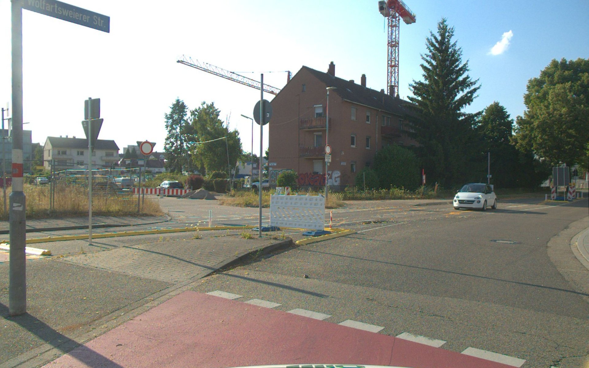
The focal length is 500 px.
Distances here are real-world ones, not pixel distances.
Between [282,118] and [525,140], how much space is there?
29.4 m

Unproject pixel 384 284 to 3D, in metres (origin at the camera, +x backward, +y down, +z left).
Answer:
(-7.43, 1.48, -1.28)

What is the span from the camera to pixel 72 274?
25.5ft

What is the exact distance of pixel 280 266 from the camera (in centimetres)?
867

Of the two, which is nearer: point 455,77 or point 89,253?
point 89,253

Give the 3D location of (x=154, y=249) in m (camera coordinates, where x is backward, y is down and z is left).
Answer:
(-9.64, 1.28, 2.83)

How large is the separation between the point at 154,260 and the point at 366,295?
407 cm

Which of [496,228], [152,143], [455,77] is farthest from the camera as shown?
[455,77]

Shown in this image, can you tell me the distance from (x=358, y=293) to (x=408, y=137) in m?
51.2

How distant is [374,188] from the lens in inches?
1895

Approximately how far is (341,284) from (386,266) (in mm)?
1780

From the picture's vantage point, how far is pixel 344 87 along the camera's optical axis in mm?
56391

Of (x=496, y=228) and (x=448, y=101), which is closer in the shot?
(x=496, y=228)

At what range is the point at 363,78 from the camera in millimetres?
63247

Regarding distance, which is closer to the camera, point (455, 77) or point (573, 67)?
point (455, 77)

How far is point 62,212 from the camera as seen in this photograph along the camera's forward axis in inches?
718

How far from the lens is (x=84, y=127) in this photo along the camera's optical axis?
37.7ft

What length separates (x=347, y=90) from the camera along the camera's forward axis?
5553cm

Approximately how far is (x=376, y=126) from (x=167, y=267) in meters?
50.5

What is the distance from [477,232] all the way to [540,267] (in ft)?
21.6

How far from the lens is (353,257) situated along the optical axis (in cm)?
981

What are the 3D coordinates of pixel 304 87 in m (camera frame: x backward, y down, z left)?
(-56.09, -10.07, -0.57)

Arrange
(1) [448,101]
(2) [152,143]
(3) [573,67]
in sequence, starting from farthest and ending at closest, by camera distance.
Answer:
(3) [573,67] → (1) [448,101] → (2) [152,143]
